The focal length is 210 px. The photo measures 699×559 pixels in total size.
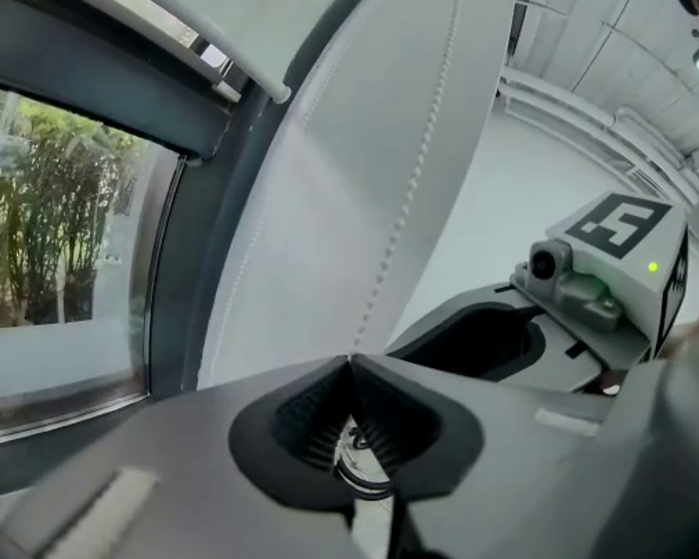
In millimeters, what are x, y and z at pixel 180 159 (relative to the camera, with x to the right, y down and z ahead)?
(-255, -173, 230)

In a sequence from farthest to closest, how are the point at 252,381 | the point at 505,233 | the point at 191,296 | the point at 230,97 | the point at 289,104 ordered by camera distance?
the point at 505,233 > the point at 191,296 > the point at 289,104 > the point at 230,97 > the point at 252,381

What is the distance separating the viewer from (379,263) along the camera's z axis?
190 mm

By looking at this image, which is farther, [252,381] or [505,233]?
[505,233]

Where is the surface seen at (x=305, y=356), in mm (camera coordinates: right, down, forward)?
(-49, 87, 230)

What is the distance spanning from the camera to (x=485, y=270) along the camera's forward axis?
4.279 feet

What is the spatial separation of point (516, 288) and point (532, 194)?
1.73 meters

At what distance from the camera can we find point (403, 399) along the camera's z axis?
7.5 cm

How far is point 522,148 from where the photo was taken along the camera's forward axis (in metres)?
1.15

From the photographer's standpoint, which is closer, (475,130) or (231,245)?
(475,130)

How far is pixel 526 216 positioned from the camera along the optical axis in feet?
3.95

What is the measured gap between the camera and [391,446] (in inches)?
3.29

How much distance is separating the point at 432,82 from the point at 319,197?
17.4 cm

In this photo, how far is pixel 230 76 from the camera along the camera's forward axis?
0.15m

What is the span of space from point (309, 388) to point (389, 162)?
0.628 feet

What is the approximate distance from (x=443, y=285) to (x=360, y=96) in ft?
4.51

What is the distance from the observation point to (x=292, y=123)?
0.21 m

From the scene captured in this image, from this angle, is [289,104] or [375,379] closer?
[375,379]

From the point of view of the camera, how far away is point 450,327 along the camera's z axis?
133 millimetres

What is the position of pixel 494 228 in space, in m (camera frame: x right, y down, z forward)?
(1.037, -0.339, 1.284)

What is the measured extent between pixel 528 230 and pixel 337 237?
1.66 metres

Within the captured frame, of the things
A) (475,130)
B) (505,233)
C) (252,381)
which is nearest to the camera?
(252,381)

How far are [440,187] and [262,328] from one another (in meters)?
0.25
